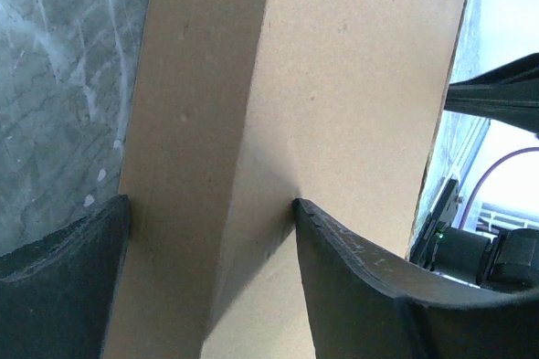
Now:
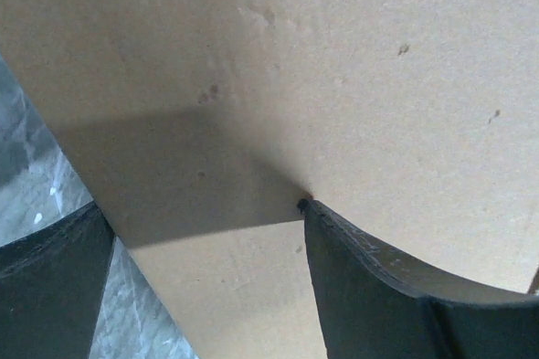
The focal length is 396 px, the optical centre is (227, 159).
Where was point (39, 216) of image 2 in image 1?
[103, 172]
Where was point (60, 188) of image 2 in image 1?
[124, 140]
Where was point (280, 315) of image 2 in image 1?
hidden
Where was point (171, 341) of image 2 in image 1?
hidden
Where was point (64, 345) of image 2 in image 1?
on the gripper
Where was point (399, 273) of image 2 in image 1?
on the gripper
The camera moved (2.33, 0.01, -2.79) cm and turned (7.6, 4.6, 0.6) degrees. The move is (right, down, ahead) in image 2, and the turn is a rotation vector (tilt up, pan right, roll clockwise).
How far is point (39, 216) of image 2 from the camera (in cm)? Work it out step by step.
In image 1: (103, 172)
Lens distortion: small
With the camera's turn undone = (103, 172) rotated by (-7.6, -4.6, -0.6) degrees = (66, 228)
Disparity in x = 66 - 39 = 27 px
Pixels from centre = 66 - 227 = -161 px
Depth = (focal length × move right - pixels from centre × move ahead) / disparity = (396 × 2.33 - (-161) × (-2.79)) / 27 = (922.68 - 449.19) / 27 = 473.49 / 27 = 17.5 cm
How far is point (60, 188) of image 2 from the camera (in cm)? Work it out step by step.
In image 1: (124, 140)
Lens distortion: small
With the camera's turn undone = (124, 140) rotated by (-7.6, -4.6, -0.6) degrees = (89, 194)
Disparity in x = 89 - 60 = 29 px
Pixels from centre = 89 - 227 = -138 px
Depth = (focal length × move right - pixels from centre × move ahead) / disparity = (396 × 2.33 - (-138) × (-2.79)) / 29 = (922.68 - 385.02) / 29 = 537.66 / 29 = 18.5 cm
